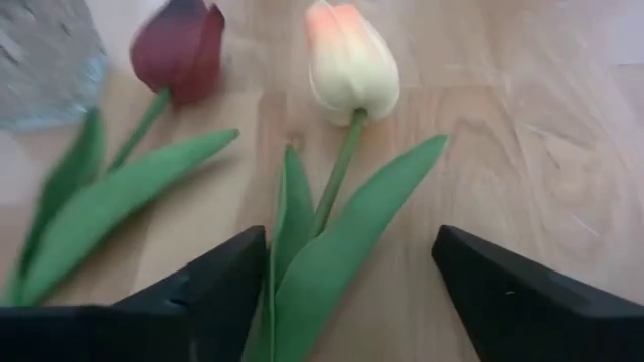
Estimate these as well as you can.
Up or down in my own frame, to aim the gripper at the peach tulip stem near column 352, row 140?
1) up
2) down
1
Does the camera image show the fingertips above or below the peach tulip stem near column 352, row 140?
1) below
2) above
1
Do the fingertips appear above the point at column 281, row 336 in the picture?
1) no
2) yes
2
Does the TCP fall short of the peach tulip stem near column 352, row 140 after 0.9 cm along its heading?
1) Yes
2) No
1
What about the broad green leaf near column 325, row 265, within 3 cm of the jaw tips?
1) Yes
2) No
1
